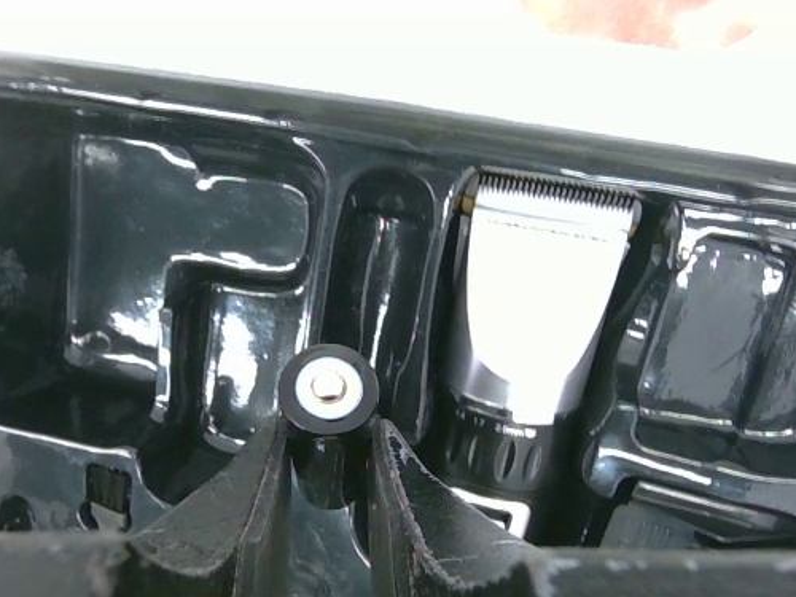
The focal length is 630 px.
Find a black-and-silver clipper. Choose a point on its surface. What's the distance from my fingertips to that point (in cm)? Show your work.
Where the fingertips would meet: at (331, 429), depth ≈ 14.9 cm
Black-and-silver clipper: at (542, 244), depth ≈ 15.7 cm
Forward = object depth - fingertip depth = 15.7 - 14.9 = 0.8 cm
Right of the fingertips ≈ 5.3 cm
Down from the fingertips ≈ -4.5 cm
Total distance = √(forward² + right² + down²) = √(0.8² + 5.3² + (-4.5)²) = 7.0 cm
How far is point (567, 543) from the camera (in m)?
0.170
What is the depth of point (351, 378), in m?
0.133
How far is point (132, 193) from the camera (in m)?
0.203
